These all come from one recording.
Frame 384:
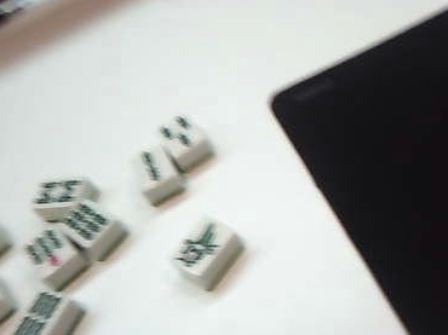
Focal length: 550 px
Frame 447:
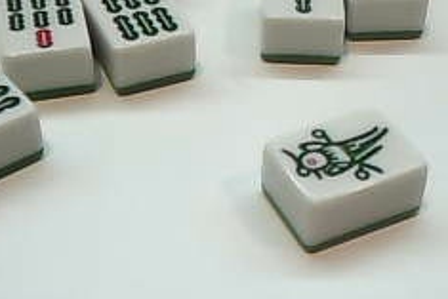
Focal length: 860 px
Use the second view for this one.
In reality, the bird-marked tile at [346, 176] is 0.05m wide.
